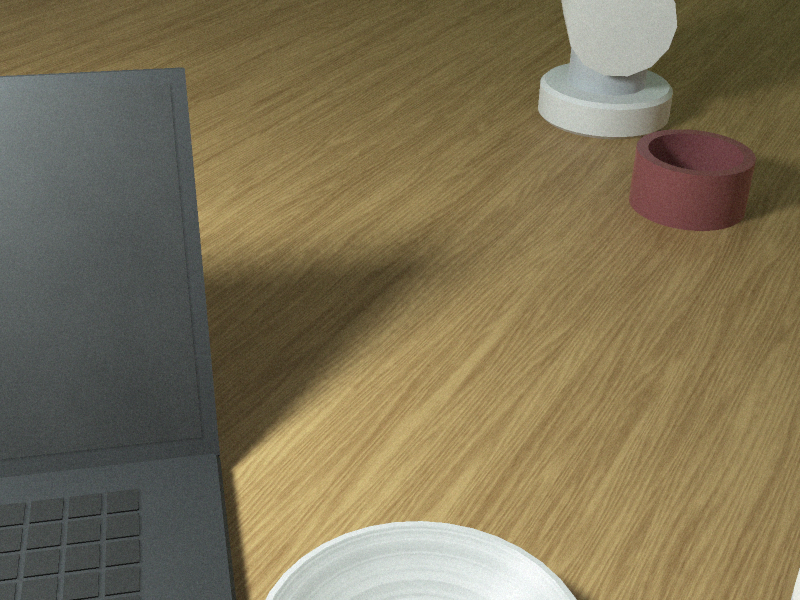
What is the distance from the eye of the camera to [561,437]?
0.64 m

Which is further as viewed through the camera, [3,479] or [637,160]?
[637,160]

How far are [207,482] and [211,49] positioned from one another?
75.6 centimetres

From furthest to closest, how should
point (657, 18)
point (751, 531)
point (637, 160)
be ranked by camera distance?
point (657, 18), point (637, 160), point (751, 531)

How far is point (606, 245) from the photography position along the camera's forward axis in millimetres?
847

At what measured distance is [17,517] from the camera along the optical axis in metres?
0.55

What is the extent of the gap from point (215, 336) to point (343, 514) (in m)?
0.19

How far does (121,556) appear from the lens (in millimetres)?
532

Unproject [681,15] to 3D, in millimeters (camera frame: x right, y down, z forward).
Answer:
(356, -360, 1383)

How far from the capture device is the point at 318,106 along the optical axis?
1.08m

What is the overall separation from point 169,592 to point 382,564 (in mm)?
102

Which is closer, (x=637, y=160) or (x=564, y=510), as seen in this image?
(x=564, y=510)

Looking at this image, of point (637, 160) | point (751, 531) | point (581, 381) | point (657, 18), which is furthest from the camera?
point (657, 18)

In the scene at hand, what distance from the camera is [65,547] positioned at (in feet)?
1.76

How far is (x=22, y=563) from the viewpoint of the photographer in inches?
20.78

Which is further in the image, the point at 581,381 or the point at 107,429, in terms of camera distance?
the point at 581,381

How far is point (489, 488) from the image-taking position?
0.60 m

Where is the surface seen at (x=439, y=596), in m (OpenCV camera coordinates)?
(0.019, 0.143, 0.526)

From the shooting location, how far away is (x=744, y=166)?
34.03 inches

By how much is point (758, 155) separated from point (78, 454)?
2.258ft

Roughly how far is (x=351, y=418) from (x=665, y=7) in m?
0.53

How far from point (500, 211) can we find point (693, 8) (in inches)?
26.35

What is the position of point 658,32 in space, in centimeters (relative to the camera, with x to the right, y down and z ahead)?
(23.3, -24.1, 98.2)
